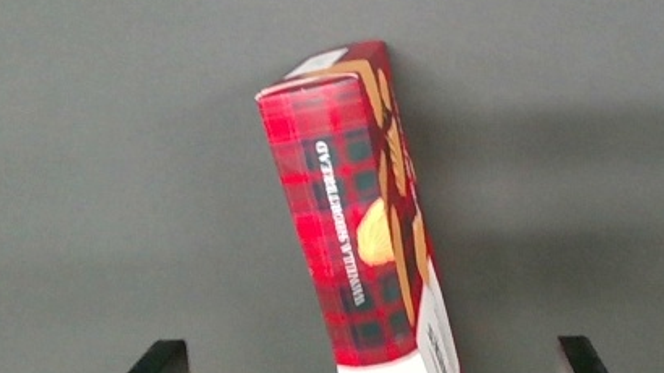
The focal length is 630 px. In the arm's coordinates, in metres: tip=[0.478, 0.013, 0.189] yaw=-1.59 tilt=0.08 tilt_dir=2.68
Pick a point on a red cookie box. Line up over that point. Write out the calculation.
Red cookie box: at (365, 261)
Where the gripper would land: (391, 209)
Error right in the picture ≈ -0.010 m
Error up in the picture ≈ -0.018 m
Picture right, in the arm's axes = (cos(yaw), sin(yaw)) = (cos(-1.59), sin(-1.59)) = (-0.019, -1.000)
Picture up, in the arm's axes = (-sin(yaw), cos(yaw)) = (1.000, -0.019)
Move = error right × picture right + error up × picture up = -0.010 × (-0.019, -1.000) + (-0.018) × (1.000, -0.019) = (-0.018, 0.010) m
Goal = tip + move = (0.478, 0.013) + (-0.018, 0.010) = (0.460, 0.023) m
Distance to move = √((-0.018)² + 0.010²) = 0.021 m
Lined up already (within 0.02 m)? 0.021 ≥ 0.02, so no
